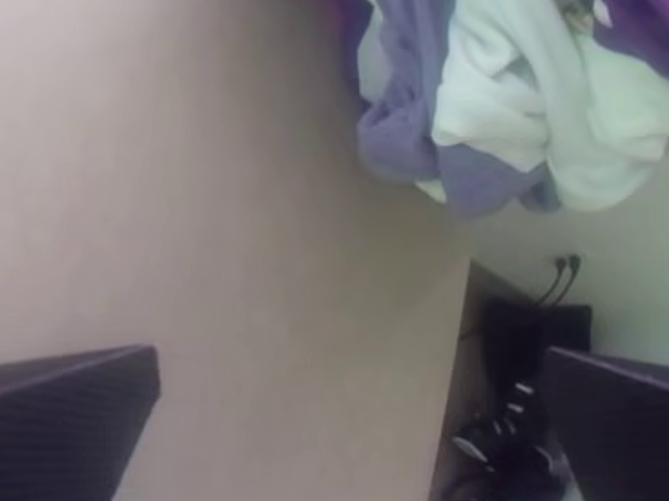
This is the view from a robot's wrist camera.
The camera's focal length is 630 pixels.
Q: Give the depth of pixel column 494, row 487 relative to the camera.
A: 149.0 centimetres
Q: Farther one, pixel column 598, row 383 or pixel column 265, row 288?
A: pixel column 265, row 288
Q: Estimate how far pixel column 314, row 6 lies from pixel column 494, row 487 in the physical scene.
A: 141.9 centimetres
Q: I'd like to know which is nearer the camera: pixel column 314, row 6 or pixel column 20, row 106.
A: pixel column 20, row 106
